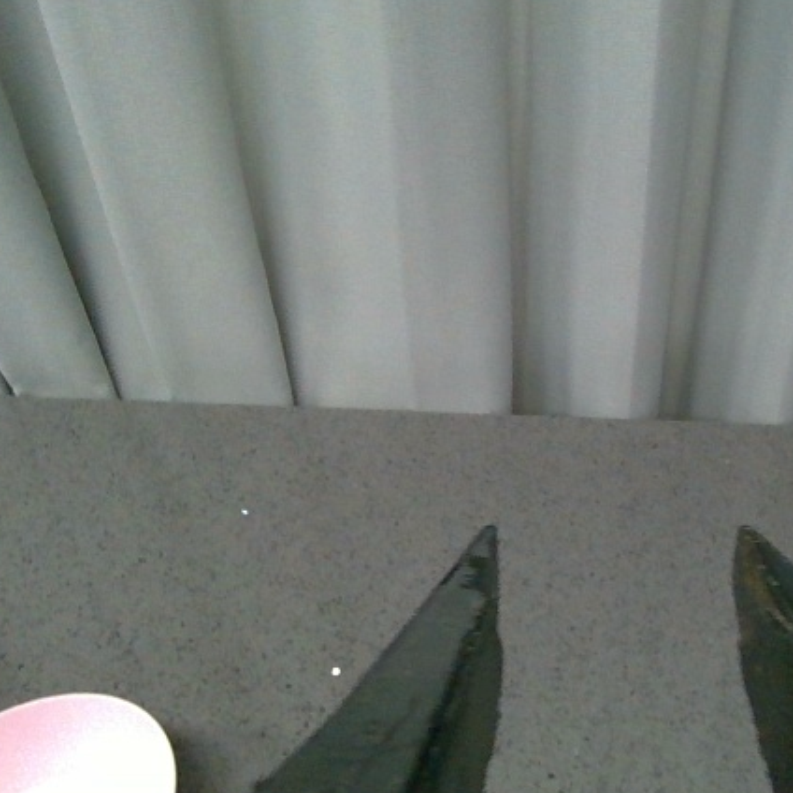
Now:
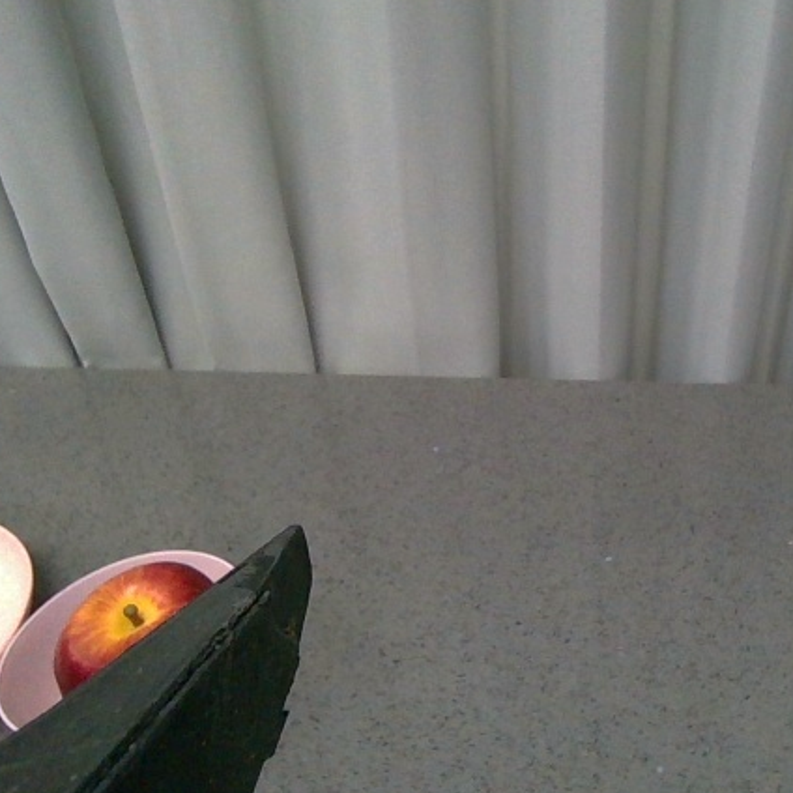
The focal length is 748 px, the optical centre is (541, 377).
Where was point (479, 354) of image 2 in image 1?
[488, 386]
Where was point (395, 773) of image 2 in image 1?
out of view
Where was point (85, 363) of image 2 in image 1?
[16, 391]
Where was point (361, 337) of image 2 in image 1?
[348, 365]
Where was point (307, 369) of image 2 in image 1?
[282, 401]
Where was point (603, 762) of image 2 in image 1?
out of view
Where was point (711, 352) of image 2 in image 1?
[763, 388]
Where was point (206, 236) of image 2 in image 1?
[156, 247]
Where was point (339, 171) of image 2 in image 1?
[320, 168]
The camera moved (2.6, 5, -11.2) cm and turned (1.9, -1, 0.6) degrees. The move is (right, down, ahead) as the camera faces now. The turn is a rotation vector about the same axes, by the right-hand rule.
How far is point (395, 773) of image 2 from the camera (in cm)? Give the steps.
In image 1: out of view, so can't triangulate
Depth ≈ 37.1 cm
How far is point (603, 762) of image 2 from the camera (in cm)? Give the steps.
In image 1: out of view, so can't triangulate
Depth ≈ 37.4 cm
